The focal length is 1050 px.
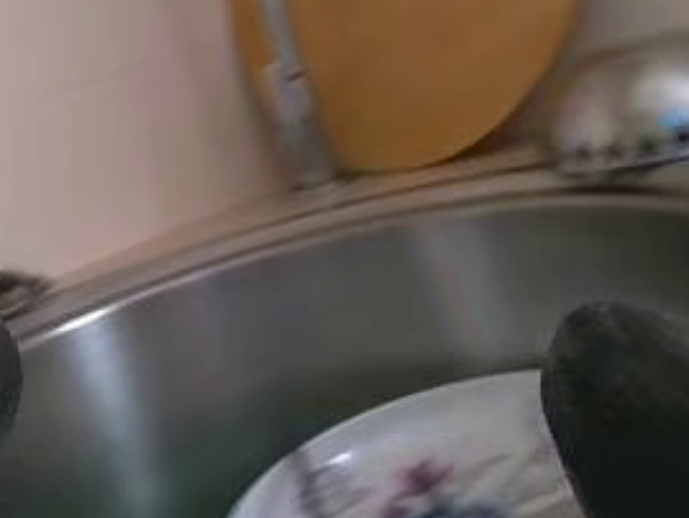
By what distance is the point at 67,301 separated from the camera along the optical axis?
0.574 m

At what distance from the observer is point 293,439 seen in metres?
0.573

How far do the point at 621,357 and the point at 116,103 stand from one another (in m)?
0.650

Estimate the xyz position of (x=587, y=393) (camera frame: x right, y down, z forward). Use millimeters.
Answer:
(17, 10, 78)

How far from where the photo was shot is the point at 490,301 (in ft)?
1.852

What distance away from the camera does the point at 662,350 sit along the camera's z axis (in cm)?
8.9

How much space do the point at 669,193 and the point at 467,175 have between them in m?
0.146

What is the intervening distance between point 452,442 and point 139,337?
6.83 inches

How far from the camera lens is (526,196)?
55.6 centimetres

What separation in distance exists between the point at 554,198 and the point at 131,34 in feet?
1.071

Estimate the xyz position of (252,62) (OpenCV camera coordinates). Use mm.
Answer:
(-67, -142, 743)

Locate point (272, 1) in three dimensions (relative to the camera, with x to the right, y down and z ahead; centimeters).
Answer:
(-4.8, -17.0, 68.0)

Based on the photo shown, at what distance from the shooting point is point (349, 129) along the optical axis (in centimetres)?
71.0

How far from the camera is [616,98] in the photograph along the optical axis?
542 millimetres

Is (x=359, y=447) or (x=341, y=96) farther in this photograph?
(x=341, y=96)

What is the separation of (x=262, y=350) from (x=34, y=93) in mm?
228

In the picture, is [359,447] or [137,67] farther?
[137,67]

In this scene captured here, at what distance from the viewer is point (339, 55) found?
0.710 metres

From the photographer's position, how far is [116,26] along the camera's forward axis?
2.289 feet

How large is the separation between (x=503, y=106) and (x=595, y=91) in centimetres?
9.8
